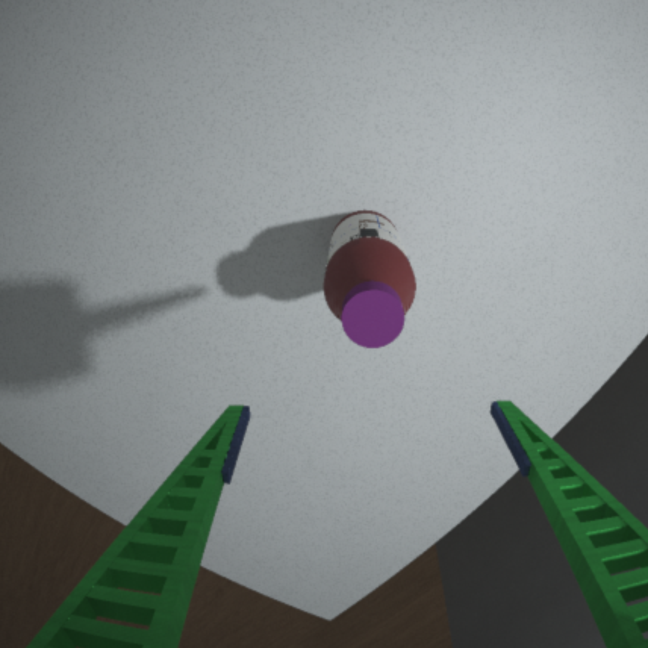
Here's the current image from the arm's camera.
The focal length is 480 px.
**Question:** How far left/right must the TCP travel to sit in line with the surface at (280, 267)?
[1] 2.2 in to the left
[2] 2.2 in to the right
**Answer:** 1

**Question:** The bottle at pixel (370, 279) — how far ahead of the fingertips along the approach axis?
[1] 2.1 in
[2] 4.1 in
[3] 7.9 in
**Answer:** 2

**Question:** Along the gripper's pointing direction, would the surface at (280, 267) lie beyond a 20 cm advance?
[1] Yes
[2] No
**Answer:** 1

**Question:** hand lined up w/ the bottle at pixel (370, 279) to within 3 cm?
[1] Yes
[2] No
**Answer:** 1

